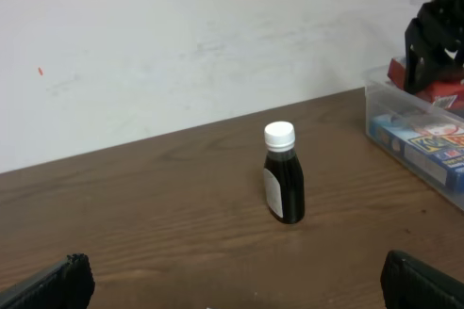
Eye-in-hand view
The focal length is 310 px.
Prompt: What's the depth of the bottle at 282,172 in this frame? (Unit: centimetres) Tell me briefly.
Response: Measured from the camera, the bottle at 282,172 is 31.3 cm away.

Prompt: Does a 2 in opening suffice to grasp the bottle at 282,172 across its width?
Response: yes

